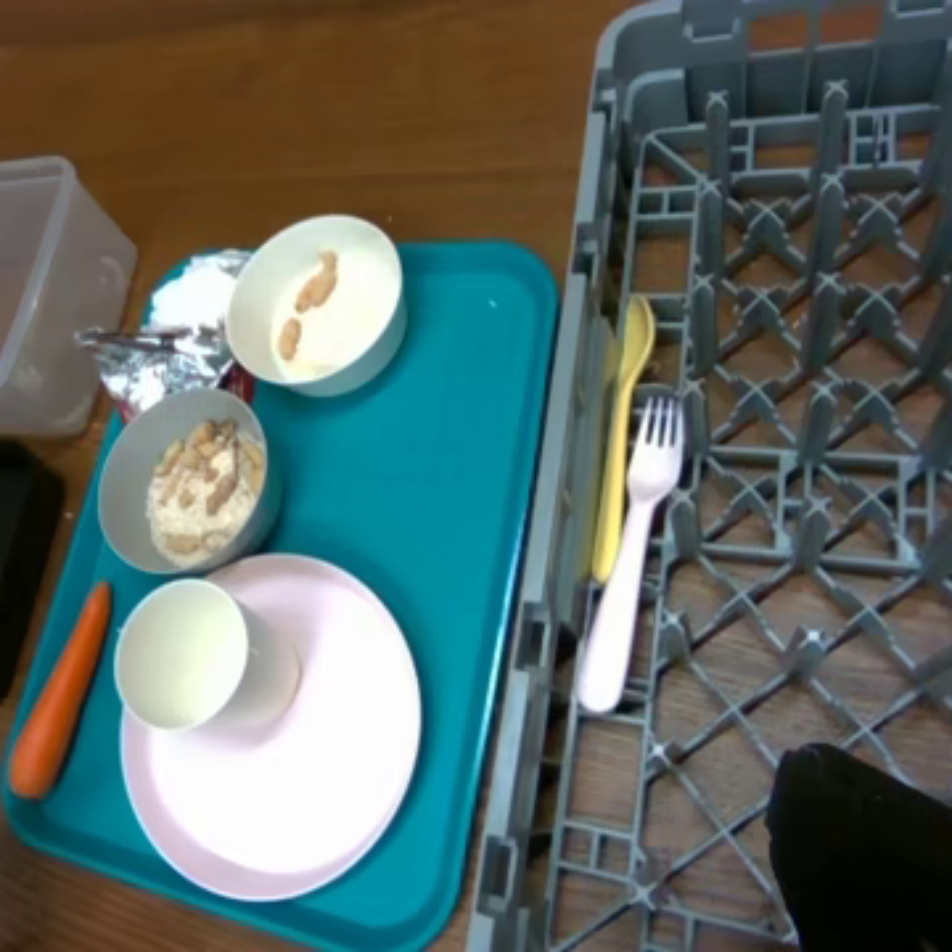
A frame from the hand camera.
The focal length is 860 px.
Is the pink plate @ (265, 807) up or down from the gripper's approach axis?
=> Down
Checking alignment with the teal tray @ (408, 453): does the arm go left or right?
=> Right
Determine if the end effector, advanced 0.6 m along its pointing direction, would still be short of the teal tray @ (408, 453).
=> No
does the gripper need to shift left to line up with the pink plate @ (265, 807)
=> Yes
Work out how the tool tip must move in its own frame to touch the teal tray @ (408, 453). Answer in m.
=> Right: 0.022 m / down: 0.135 m / forward: 0.408 m
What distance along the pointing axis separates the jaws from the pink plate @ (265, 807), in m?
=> Approximately 0.284 m
